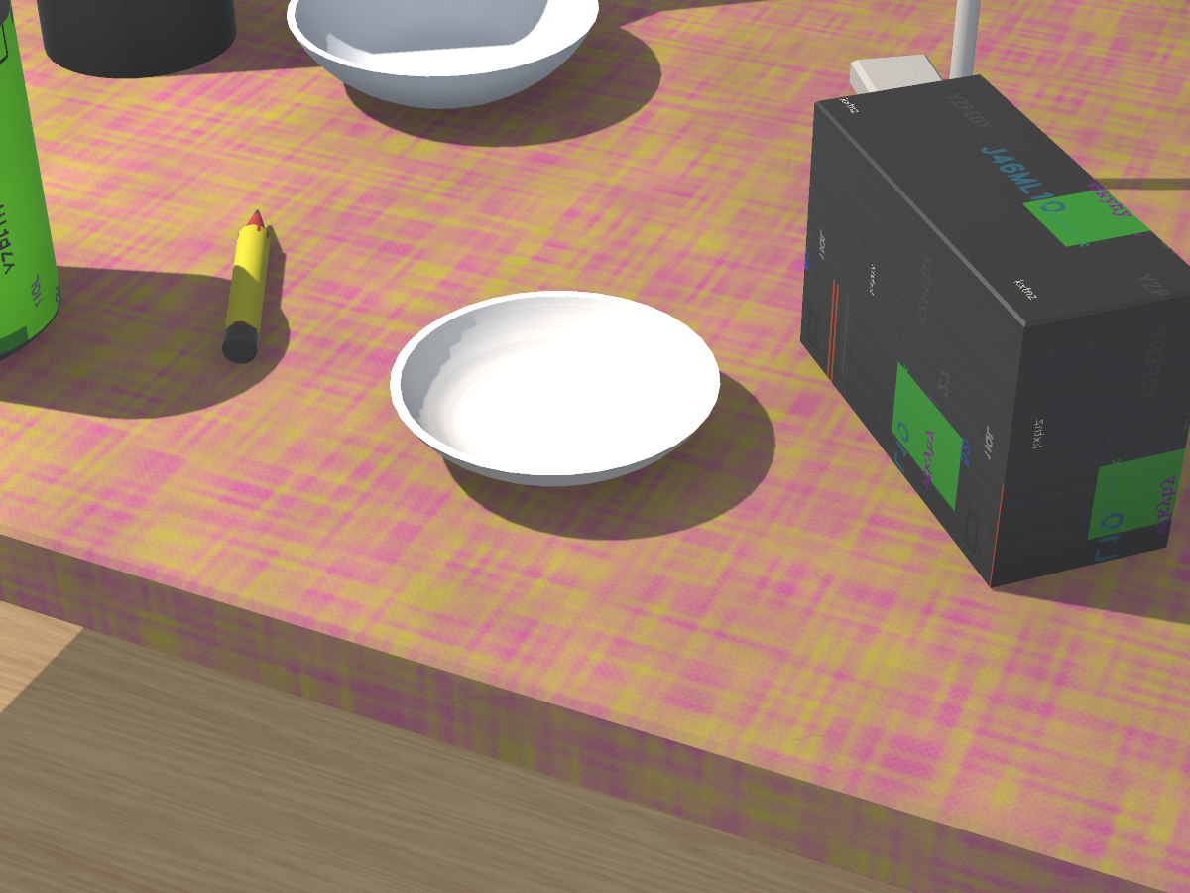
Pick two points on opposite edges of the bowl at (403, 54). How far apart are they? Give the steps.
Actual size ≈ 9.6 cm
Edge pixels: (308, 54), (571, 54)
Size in the image = 571 - 308 = 263 px
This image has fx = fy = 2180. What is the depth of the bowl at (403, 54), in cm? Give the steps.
Distance = focal length * actual size / size in the image = 2180 * 9.6 / 263 = 79.6 cm
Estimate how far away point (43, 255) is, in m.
0.678
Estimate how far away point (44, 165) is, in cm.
78.3
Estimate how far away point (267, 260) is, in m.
0.717
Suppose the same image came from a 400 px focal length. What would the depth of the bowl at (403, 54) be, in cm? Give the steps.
Distance = focal length * actual size / size in the image = 400 * 9.6 / 263 = 14.6 cm
